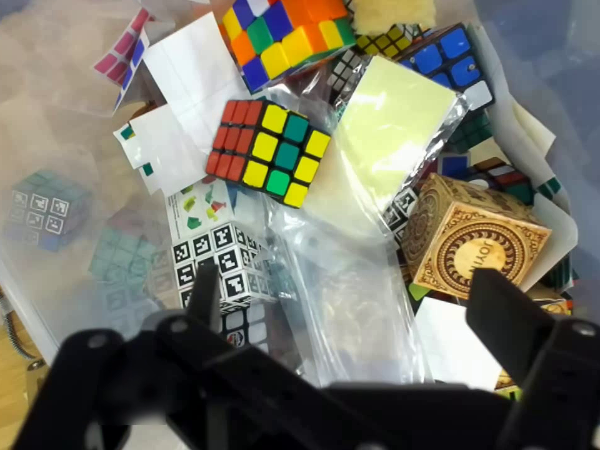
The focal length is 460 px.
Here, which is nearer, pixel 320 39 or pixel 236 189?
pixel 320 39

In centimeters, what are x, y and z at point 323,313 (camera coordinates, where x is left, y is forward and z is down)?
(-1.6, 31.9, 6.1)

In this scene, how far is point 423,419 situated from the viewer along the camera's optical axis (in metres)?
0.089

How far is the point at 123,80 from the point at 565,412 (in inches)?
12.63

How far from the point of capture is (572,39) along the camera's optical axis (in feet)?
0.847

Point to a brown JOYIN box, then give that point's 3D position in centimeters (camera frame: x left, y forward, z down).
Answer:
(475, 237), at (-9.8, 26.7, 0.7)

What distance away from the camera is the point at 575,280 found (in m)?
0.331

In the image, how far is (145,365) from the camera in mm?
106

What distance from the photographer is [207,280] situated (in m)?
0.137

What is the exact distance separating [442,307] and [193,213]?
188 mm

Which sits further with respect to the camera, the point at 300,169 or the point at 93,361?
the point at 300,169

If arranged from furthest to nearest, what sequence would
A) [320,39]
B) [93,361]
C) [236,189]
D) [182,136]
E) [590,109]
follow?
1. [236,189]
2. [182,136]
3. [320,39]
4. [590,109]
5. [93,361]

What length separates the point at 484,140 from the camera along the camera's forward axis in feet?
1.153

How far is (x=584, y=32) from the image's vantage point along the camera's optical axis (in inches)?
9.94

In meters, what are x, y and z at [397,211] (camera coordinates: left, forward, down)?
(-0.068, 0.331, -0.009)

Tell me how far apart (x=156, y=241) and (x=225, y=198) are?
6.5 centimetres

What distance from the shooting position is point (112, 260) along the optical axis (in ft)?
0.953

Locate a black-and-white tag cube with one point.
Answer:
[220,263]

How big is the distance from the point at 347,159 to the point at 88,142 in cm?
17.7
